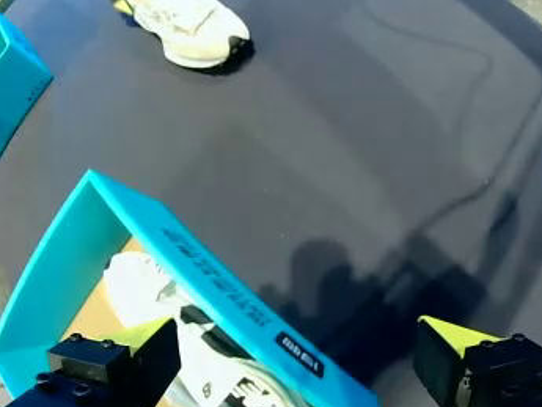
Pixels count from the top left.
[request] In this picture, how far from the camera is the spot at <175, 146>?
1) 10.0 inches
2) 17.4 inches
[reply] 2
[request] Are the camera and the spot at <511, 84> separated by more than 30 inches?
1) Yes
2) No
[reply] 2
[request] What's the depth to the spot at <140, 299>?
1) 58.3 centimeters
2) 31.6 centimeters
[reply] 2
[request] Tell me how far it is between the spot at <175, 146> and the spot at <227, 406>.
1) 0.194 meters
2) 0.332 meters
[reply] 2
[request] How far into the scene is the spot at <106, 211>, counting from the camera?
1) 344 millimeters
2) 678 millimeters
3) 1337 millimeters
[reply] 1
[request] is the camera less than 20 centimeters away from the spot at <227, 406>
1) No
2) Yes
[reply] 1
